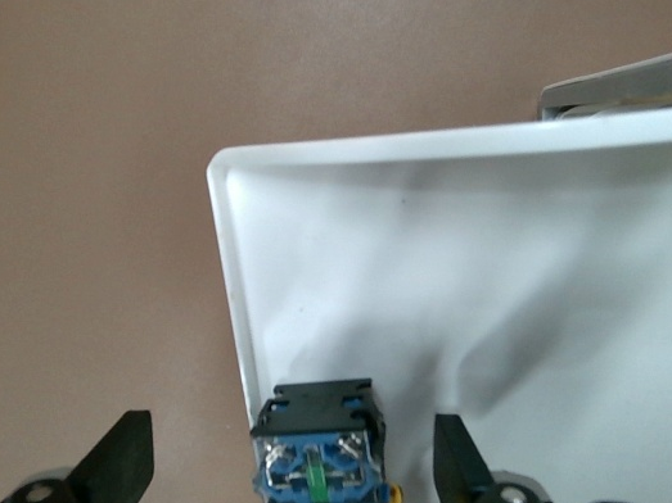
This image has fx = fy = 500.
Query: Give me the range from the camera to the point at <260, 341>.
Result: 0.179 meters
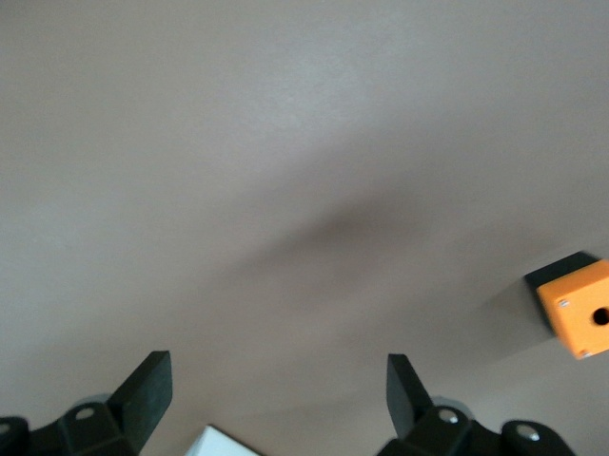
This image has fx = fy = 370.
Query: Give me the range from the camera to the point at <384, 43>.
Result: 0.367 meters
